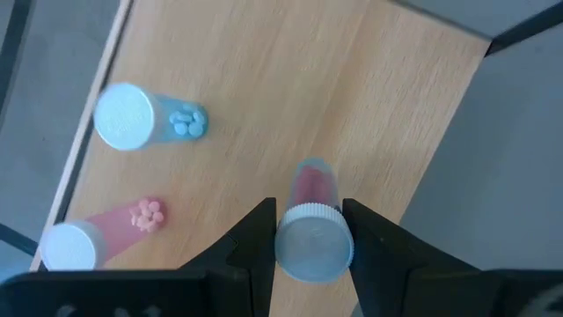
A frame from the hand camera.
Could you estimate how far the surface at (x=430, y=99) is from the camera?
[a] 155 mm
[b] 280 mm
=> [a] 155 mm
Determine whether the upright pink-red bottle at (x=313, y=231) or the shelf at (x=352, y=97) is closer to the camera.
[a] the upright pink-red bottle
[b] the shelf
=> [a] the upright pink-red bottle
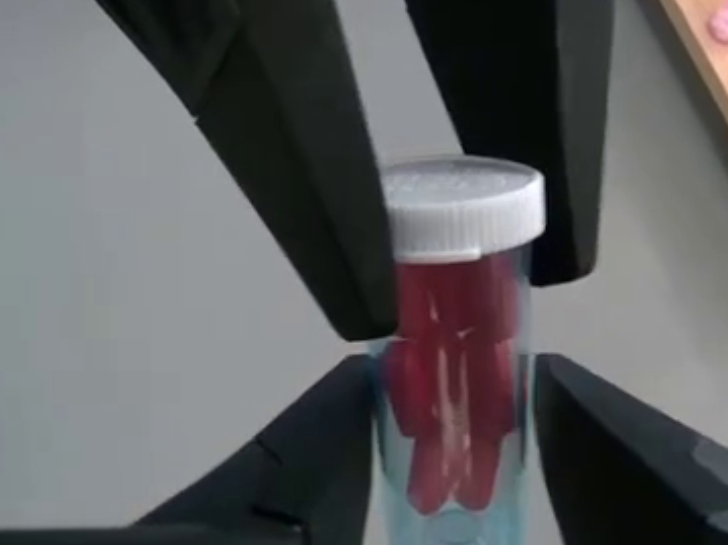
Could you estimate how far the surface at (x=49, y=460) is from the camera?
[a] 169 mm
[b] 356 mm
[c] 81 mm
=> [b] 356 mm
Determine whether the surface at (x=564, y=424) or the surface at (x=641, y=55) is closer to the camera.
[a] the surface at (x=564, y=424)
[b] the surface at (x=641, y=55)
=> [a] the surface at (x=564, y=424)
